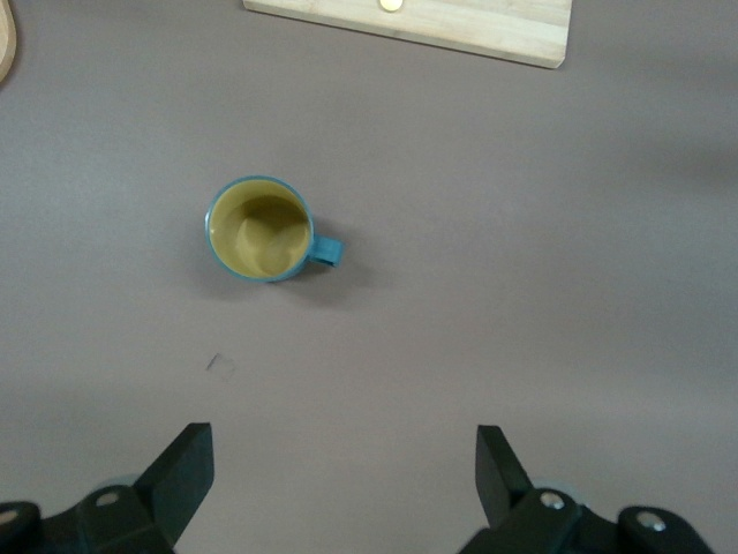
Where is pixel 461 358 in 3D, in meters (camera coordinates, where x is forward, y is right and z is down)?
(0.454, 0.091, 0.077)

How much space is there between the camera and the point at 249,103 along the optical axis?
0.443 meters

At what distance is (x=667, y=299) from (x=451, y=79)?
0.328 m

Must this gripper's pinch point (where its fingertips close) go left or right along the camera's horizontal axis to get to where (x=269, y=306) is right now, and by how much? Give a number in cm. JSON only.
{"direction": "left", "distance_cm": 9.1}

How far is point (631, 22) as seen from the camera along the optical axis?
1.582 ft

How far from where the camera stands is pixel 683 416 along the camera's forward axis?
1.551 ft

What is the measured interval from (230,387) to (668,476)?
18.28 inches

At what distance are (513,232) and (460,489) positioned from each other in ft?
0.879

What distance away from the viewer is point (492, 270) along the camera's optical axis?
0.460 m

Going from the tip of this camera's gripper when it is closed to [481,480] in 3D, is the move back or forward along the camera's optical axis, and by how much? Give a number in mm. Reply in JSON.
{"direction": "back", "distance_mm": 21}

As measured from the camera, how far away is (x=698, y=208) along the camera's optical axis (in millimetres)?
483

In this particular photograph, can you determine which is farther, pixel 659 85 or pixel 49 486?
pixel 659 85

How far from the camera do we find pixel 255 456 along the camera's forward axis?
43.4 centimetres

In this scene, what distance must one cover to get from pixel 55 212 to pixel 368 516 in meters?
0.423

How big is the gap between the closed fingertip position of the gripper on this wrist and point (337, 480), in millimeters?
307

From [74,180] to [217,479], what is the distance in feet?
1.049

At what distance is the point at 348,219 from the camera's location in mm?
449

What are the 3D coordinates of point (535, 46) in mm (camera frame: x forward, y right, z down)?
(455, 167, -241)

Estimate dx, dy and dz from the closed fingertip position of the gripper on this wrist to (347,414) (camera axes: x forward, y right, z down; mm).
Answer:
(278, -14, 69)

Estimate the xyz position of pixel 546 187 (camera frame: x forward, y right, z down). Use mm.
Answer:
(468, 182, -99)

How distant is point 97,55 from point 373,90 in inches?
10.66

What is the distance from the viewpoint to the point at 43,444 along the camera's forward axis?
0.419m

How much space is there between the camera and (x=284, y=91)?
44.7 centimetres

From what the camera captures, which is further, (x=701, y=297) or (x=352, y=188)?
(x=701, y=297)
